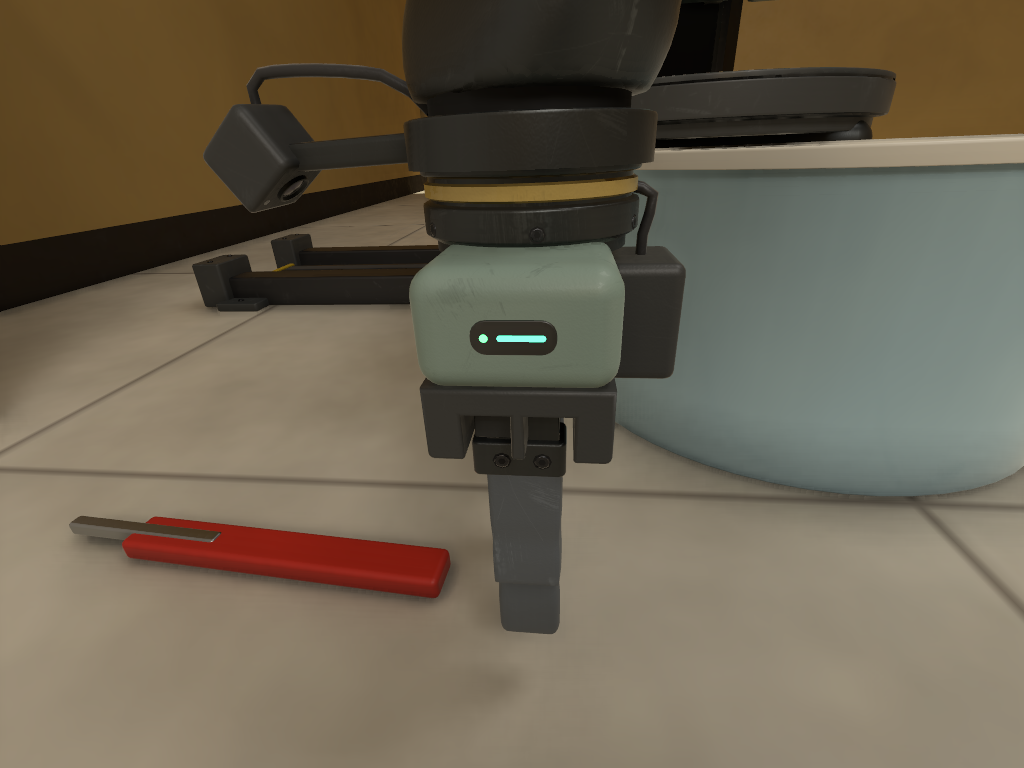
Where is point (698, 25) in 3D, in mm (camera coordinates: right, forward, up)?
(251, 638, 482)

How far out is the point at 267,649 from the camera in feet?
0.650

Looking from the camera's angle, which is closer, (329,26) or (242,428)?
(242,428)

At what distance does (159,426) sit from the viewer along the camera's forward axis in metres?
0.372

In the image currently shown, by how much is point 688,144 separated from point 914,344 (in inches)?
14.10

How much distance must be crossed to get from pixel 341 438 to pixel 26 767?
20.9 cm

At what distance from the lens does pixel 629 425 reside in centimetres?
33.5

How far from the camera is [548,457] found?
128 mm

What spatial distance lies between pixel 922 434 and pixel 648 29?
0.255 meters

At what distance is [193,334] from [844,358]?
64.4 cm

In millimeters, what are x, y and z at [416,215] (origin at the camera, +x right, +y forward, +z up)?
(-326, 1618, 575)

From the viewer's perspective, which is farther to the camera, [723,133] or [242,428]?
[723,133]

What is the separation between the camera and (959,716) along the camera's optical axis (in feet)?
0.542

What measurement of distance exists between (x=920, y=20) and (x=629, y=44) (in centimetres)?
332.3

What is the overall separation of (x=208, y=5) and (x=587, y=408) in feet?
4.917

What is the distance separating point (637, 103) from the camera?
45.8cm

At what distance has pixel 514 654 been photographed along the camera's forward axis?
19.2cm

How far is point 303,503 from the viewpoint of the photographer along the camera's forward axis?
0.282m

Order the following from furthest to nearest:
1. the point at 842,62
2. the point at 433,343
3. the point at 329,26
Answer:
the point at 842,62 > the point at 329,26 > the point at 433,343

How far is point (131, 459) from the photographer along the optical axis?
13.04 inches

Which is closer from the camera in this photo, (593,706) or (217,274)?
(593,706)

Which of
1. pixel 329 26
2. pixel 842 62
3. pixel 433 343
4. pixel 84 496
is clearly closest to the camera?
pixel 433 343

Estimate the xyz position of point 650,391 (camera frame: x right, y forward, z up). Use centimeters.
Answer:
(9.0, 30.9, -0.5)
